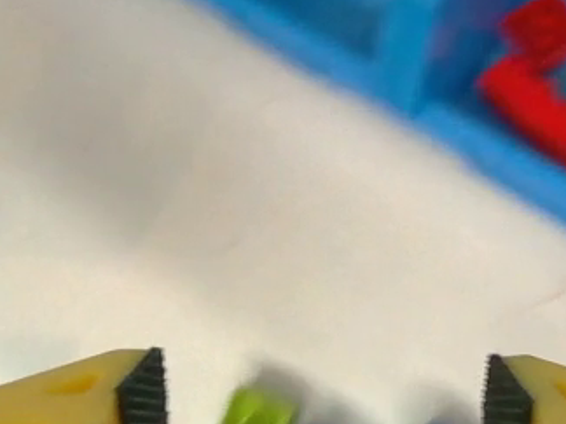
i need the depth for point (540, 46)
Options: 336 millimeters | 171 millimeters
336 millimeters
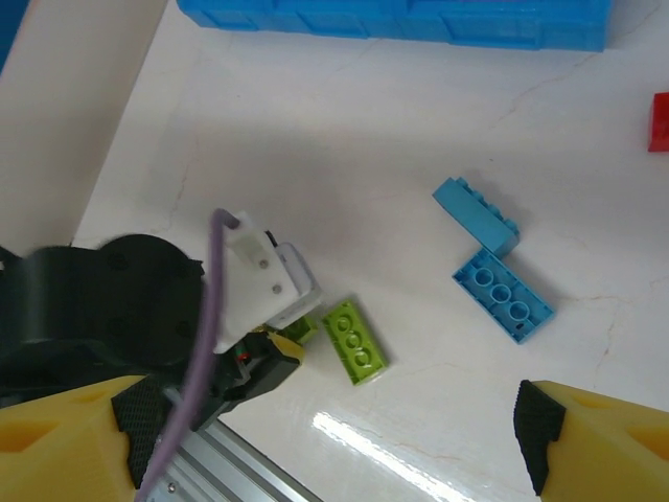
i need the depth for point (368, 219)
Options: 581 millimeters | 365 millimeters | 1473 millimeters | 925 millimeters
365 millimeters
